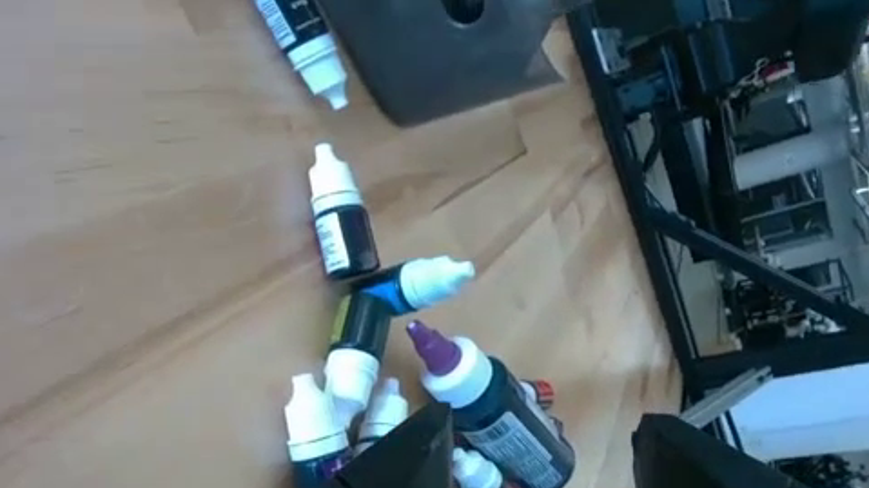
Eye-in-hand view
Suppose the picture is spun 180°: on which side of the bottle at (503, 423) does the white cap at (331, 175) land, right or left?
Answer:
right
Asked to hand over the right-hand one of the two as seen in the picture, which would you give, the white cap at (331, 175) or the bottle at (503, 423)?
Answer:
the bottle
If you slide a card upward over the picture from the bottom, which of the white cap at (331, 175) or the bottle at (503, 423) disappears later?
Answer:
the white cap
